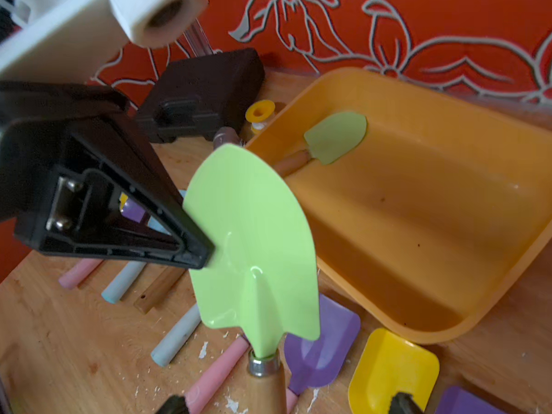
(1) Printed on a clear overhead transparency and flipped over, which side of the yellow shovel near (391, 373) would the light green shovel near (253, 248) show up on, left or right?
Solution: Right
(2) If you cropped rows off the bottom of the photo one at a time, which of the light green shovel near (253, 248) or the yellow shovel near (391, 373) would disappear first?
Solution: The yellow shovel
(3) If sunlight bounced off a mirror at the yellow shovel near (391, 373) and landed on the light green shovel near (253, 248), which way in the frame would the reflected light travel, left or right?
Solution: Left
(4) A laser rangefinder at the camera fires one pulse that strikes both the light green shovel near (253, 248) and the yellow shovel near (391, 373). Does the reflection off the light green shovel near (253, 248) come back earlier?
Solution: Yes
